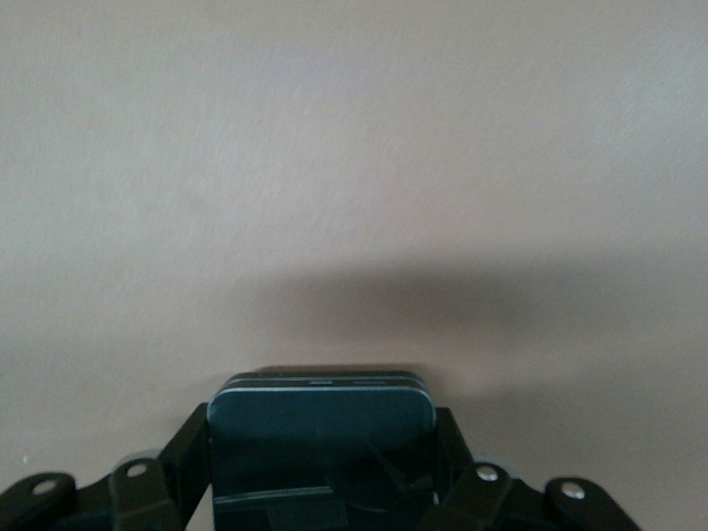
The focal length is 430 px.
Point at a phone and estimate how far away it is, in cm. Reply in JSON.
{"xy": [318, 450], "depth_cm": 13.7}
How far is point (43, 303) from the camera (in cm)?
15.9
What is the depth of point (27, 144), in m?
0.155
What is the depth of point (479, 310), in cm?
15.9
